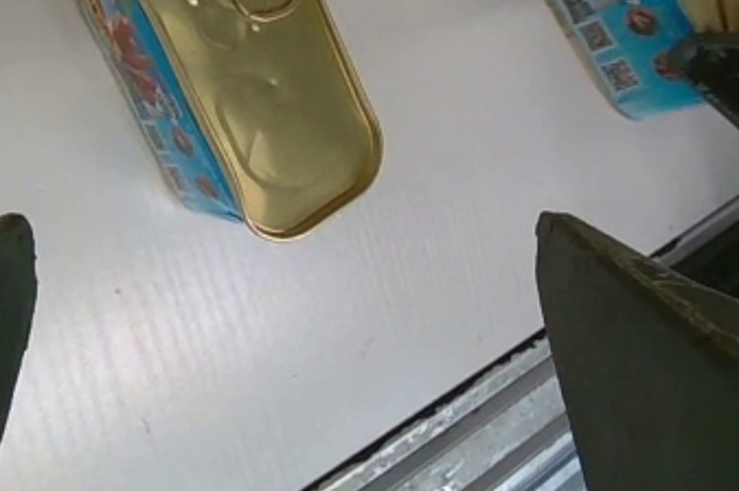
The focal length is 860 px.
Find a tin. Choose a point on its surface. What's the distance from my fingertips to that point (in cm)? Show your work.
Where the fingertips would meet: pixel (283, 237), depth ≈ 14.9 cm
Tin: pixel (213, 29), depth ≈ 23.9 cm
Ahead = object depth - fingertip depth = 23.9 - 14.9 = 9.0 cm
Right of the fingertips ≈ -2.1 cm
Down from the fingertips ≈ -4.7 cm
Straight-line distance = √(ahead² + right² + down²) = √(9.0² + (-2.1)² + (-4.7)²) = 10.4 cm
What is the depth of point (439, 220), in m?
0.351
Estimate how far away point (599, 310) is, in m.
0.117
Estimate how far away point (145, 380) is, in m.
0.281
